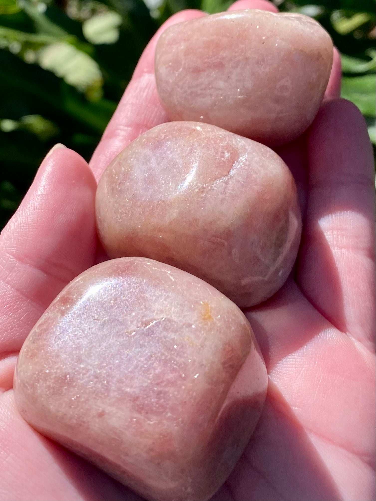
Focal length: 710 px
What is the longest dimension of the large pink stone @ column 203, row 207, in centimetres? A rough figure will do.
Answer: 4
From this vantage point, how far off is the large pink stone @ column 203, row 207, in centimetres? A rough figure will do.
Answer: 15
